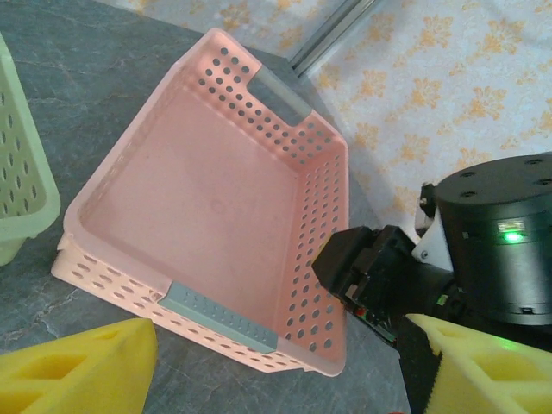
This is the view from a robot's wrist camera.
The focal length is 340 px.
Quick check: the pink basket at (198, 228) or the grey strip at (183, 301), which is closer to the claw? Answer in a sentence.
The hand is nearer to either the pink basket at (198, 228) or the grey strip at (183, 301), and that one is the grey strip.
How far forward until the jaws are level with the green basket at (29, 196)? Answer in a sentence.
The approach depth from the fingertips to the green basket at (29, 196) is about 9.3 cm.
L/R offset to the green basket at (29, 196) from the tips? Answer in a sentence.
Measured sideways from the fingers, the position of the green basket at (29, 196) is 13.2 cm left.
